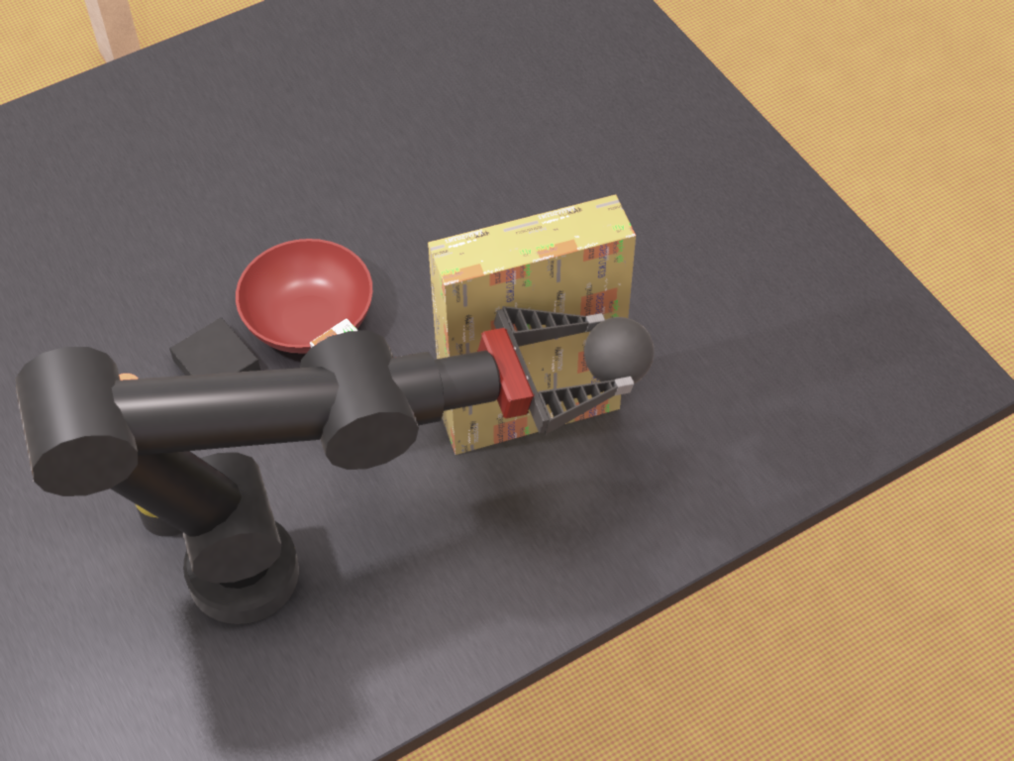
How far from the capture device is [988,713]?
247.2 centimetres

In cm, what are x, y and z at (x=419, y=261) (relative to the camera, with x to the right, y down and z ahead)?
(-10.2, -13.9, 185.1)

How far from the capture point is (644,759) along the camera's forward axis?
2.434m

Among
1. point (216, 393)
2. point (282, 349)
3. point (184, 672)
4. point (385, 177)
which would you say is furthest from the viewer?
point (385, 177)

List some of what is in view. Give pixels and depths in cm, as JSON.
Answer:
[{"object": "bowl", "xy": [302, 292], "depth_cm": 182.0}, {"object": "box", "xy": [533, 276], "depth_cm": 149.0}]

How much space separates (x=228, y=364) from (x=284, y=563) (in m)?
0.264

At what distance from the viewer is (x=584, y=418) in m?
1.724

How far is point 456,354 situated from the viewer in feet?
5.087

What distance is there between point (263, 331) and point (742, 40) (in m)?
1.846

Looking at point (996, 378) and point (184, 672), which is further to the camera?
point (996, 378)

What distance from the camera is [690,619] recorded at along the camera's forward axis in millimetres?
2567

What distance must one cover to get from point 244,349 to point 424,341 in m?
0.200

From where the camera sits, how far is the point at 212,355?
174.5 centimetres

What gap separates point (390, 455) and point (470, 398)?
89mm

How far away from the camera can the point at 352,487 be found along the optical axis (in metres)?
1.678

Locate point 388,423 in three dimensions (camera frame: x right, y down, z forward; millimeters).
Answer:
(-103, 38, 1390)

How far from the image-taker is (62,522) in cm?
165.6

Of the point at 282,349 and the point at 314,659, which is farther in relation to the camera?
the point at 282,349
